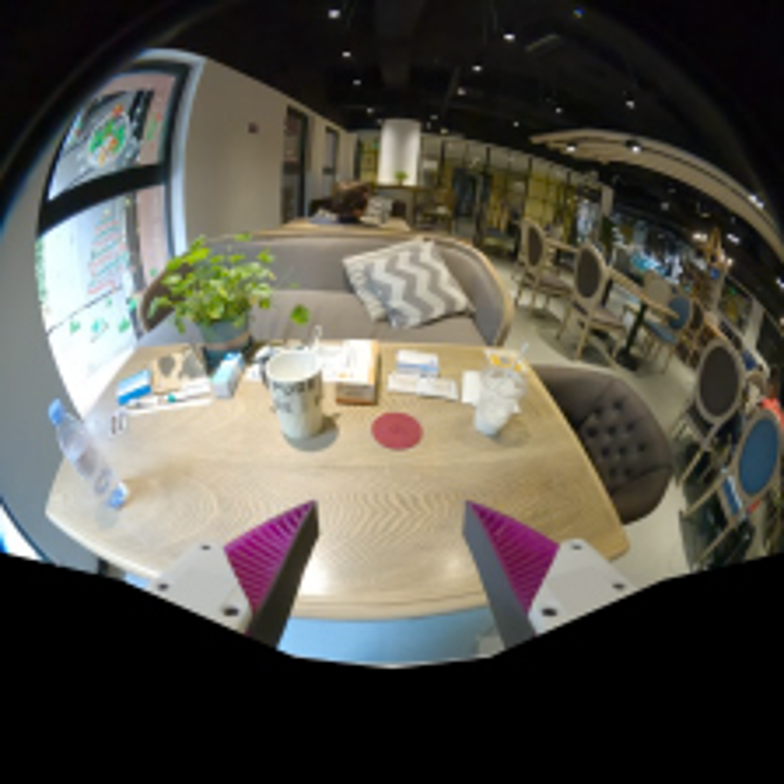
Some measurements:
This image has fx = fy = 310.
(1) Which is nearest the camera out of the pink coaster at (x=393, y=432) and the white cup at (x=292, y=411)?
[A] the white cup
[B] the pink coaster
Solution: A
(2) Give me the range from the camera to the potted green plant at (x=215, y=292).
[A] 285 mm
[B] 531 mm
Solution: B
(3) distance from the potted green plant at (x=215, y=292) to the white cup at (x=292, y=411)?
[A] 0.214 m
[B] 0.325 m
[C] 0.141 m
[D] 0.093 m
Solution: B
